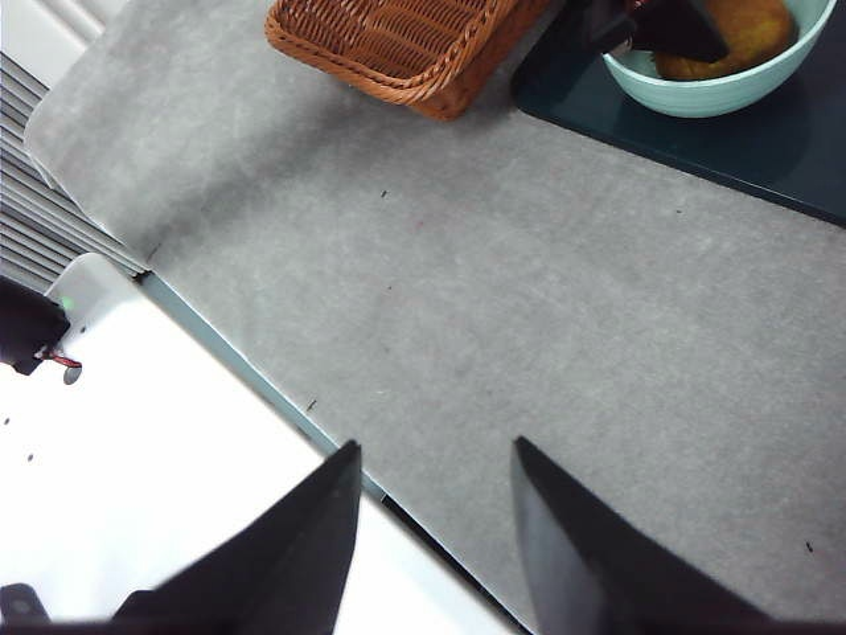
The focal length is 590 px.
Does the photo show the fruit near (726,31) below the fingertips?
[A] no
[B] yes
[A]
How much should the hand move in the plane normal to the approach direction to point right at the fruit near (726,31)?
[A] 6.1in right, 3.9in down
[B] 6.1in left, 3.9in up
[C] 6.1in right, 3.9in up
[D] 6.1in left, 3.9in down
[C]
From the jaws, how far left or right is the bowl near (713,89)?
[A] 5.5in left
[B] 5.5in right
[B]
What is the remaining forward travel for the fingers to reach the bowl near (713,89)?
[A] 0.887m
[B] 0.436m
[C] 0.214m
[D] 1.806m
[C]
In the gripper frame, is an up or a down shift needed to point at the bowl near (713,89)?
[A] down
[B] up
[B]
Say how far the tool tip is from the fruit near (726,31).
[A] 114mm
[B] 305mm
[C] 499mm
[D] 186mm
[B]
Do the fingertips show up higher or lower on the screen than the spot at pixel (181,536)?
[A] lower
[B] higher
[B]
